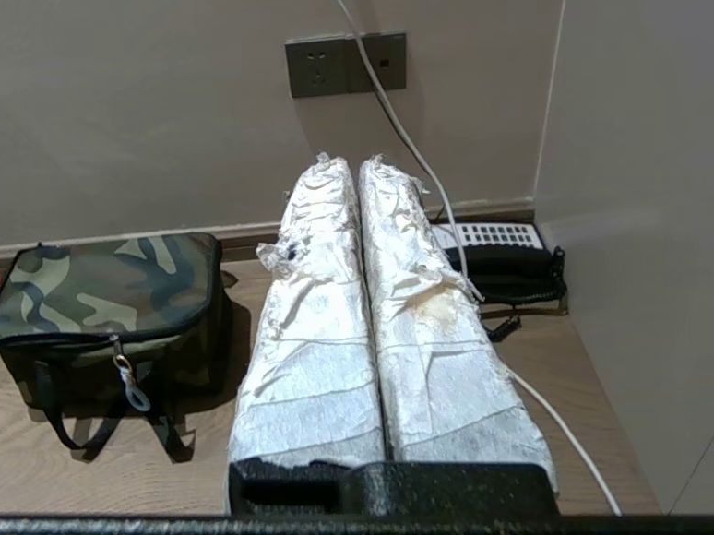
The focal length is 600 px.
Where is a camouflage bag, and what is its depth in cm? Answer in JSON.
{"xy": [105, 329], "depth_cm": 78.7}
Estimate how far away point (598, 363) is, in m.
0.84
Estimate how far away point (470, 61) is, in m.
0.88
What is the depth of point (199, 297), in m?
0.82
